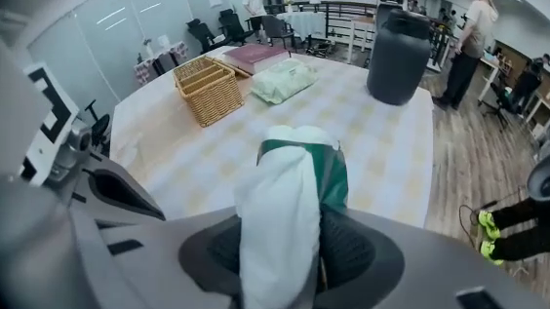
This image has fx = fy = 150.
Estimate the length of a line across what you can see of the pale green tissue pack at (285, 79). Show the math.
Real size ≈ 16.2 cm
Endpoints: (255, 95), (311, 67)
Apparent size = √((311 − 255)² + (95 − 67)²) = 63 px
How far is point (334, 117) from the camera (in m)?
0.312
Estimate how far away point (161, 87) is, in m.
0.526
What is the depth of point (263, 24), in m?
2.130
